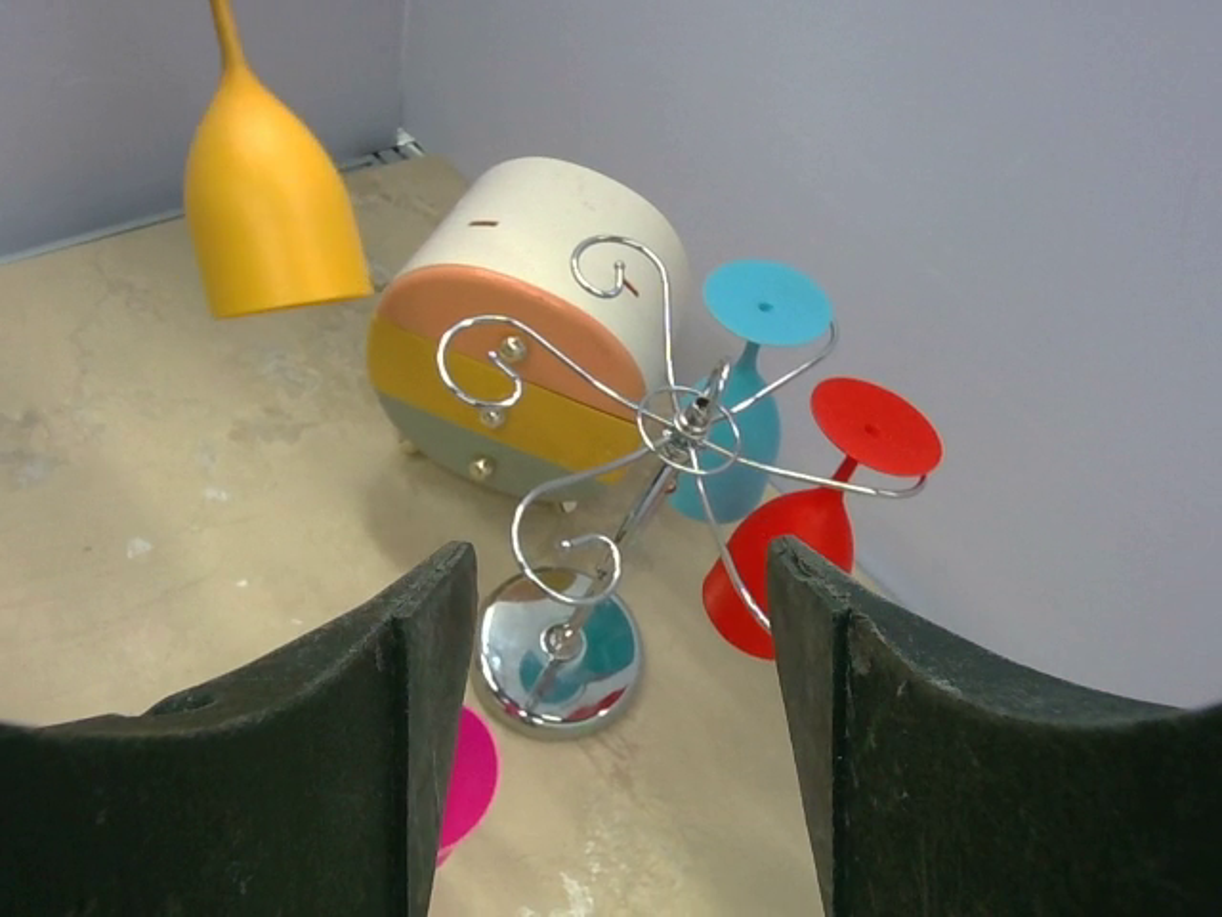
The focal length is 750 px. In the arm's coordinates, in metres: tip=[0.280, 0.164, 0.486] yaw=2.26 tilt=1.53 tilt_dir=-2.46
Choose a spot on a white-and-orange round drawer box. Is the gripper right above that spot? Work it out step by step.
White-and-orange round drawer box: pixel (499, 253)
Where the gripper would land: (436, 881)
Gap right in the picture ≈ -0.028 m (as if seen from straight overhead; perspective puts the point's pixel right of the landing spot)
Gap up in the picture ≈ 0.353 m
Picture right, in the arm's axes = (cos(yaw), sin(yaw)) = (cos(2.26), sin(2.26)) = (-0.636, 0.772)
Picture up, in the arm's axes = (-sin(yaw), cos(yaw)) = (-0.772, -0.636)
Move = gap right × picture right + gap up × picture up = -0.028 × (-0.636, 0.772) + 0.353 × (-0.772, -0.636) = (-0.255, -0.246) m
Goal = tip + move = (0.280, 0.164) + (-0.255, -0.246) = (0.025, -0.082) m
Distance to move = √((-0.255)² + (-0.246)²) = 0.354 m
Lined up (within 0.02 m)? 0.354 ≥ 0.02, so no
